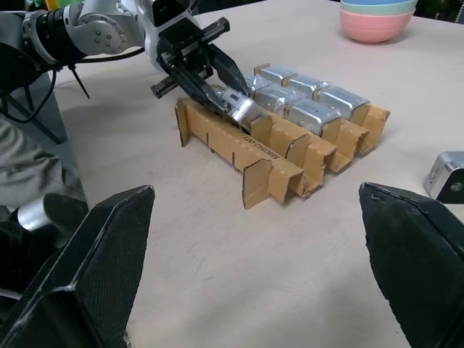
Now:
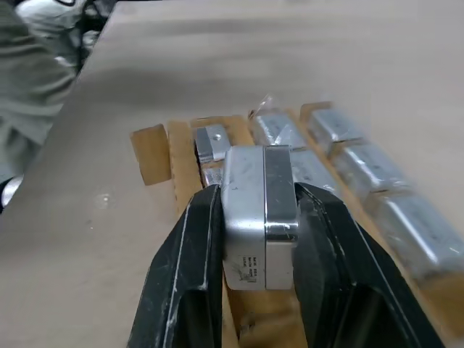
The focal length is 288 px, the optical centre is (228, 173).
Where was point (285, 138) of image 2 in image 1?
[259, 83]
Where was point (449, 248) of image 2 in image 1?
[354, 98]
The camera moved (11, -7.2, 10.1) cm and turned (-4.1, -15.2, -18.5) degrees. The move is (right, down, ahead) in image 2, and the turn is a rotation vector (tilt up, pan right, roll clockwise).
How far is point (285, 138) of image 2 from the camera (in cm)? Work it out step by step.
Same point in image 1: (259, 83)
Lens distortion: small
Without the rotation = (259, 83) rotated by (4.1, 15.2, 18.5) degrees = (376, 81)
Shift in x = 376 - 285 = 91 px
Pixels from centre = 376 - 228 = 148 px
Depth = (focal length * move right - pixels from centre * move ahead) / shift = (288 * 11 - 148 * 10.1) / 91 = (3168 - 1494.8) / 91 = 1673.2 / 91 = 18.4 cm
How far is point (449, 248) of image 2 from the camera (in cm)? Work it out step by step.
Same point in image 1: (354, 98)
Lens distortion: small
Without the rotation = (354, 98) rotated by (4.1, 15.2, 18.5) degrees = (489, 127)
Shift in y = 127 - 248 = -121 px
Pixels from centre = 127 - 173 = -46 px
Depth = (focal length * move down - pixels from centre * move ahead) / shift = (288 * (-7.2) - (-46) * 10.1) / (-121) = (-2073.6 - (-464.6)) / (-121) = -1609 / (-121) = 13.3 cm
